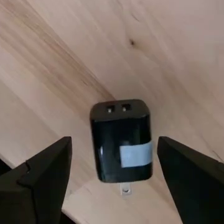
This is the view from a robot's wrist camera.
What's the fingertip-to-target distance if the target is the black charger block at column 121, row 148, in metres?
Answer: 0.004 metres
